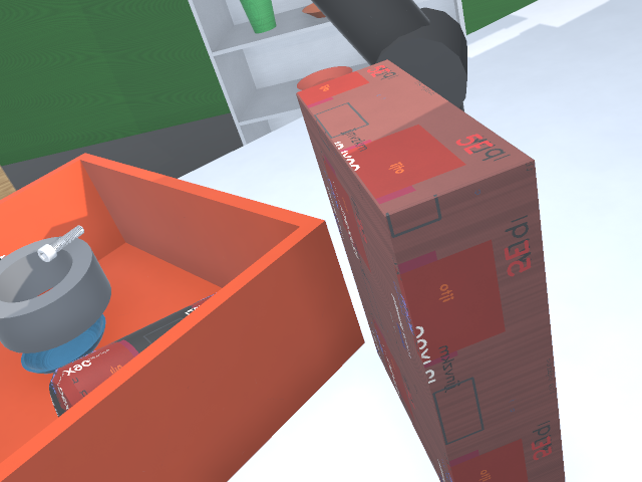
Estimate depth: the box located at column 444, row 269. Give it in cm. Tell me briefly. 23 centimeters from the camera.
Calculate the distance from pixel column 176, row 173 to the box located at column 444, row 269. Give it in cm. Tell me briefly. Best guess: 252 centimeters.
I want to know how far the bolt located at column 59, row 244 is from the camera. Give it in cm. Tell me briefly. Depth: 59 centimeters.
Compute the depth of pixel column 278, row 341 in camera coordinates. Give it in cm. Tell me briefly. Pixel column 278, row 341 sits about 41 centimeters away.
